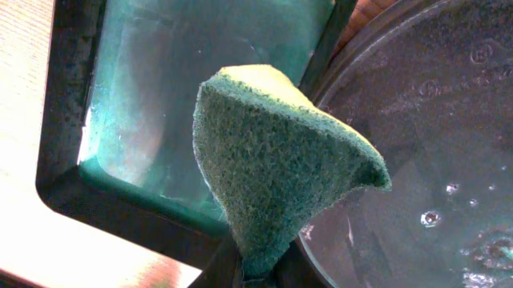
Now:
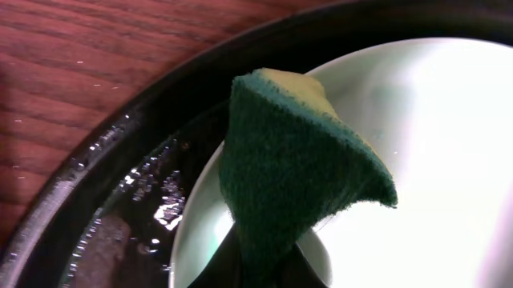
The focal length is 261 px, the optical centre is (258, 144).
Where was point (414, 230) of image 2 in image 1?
out of view
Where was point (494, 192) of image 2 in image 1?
out of view
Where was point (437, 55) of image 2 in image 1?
out of view
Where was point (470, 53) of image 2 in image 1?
out of view
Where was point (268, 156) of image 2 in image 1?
moved
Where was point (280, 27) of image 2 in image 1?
out of view
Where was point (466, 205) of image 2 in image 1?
out of view
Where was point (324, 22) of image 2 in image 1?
out of view
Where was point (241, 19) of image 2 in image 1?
out of view
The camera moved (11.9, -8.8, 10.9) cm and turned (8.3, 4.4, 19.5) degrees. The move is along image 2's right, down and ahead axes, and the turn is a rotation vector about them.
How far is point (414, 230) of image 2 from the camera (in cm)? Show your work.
Same point in image 1: out of view, so can't triangulate
Depth ~ 11.5 cm
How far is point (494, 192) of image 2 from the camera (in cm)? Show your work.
Same point in image 1: out of view, so can't triangulate
Depth ~ 11.1 cm
